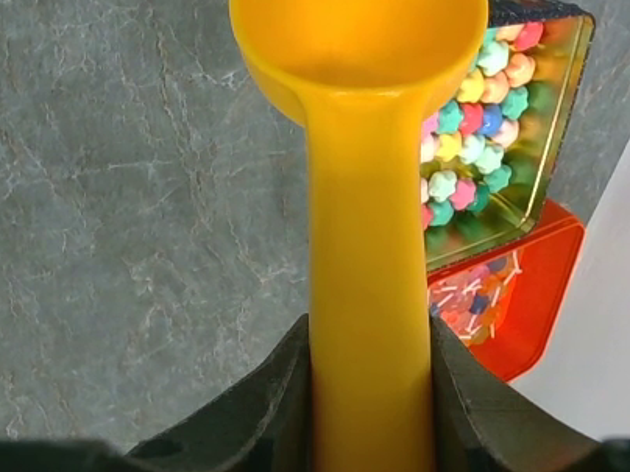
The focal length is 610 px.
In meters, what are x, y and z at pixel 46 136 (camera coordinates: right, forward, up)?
(-0.123, 0.295, 0.046)

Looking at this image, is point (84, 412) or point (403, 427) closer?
point (403, 427)

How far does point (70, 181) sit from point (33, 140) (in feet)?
0.089

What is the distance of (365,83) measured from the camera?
12.5 cm

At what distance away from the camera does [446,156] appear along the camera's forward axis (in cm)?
41.5

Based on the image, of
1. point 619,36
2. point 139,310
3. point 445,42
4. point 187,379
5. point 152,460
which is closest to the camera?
point 152,460

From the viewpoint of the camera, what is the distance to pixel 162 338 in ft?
1.307

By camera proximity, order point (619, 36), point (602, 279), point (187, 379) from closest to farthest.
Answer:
point (187, 379)
point (619, 36)
point (602, 279)

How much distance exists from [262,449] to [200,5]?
26.5 cm

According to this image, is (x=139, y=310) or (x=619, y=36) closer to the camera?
(x=139, y=310)

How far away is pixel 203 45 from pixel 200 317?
0.177 metres

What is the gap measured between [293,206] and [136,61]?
13.5cm

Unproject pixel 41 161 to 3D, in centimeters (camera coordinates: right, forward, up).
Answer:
(-12.7, 30.0, 3.5)

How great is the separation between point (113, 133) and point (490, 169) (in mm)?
264

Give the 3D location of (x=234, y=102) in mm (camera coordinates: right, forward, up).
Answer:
(-42, 332, 71)

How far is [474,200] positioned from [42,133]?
29.7cm

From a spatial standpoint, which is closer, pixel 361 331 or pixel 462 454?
pixel 462 454

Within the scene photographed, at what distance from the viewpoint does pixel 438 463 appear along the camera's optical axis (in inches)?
3.89

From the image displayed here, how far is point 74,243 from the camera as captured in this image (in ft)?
1.089

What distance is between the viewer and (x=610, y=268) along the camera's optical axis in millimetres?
607

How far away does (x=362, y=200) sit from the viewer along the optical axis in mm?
116

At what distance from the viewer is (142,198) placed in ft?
1.104

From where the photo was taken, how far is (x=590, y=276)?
0.628 metres
